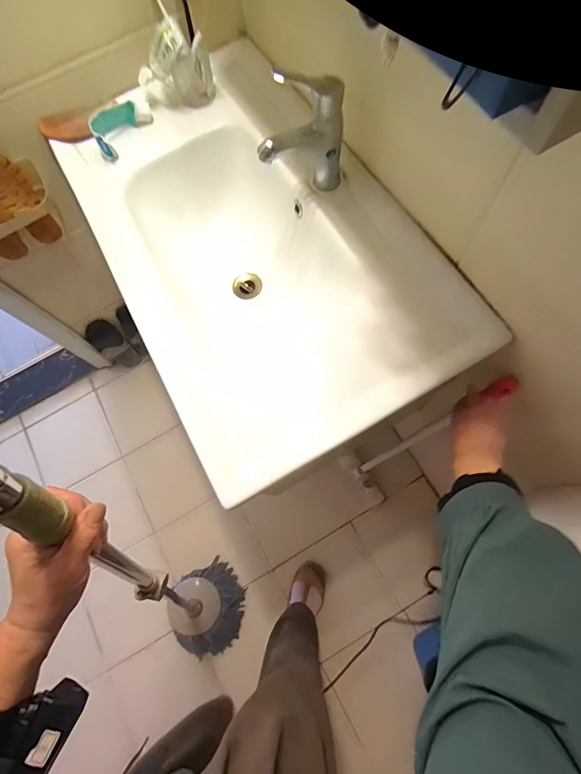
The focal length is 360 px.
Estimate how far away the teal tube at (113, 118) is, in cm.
68.1
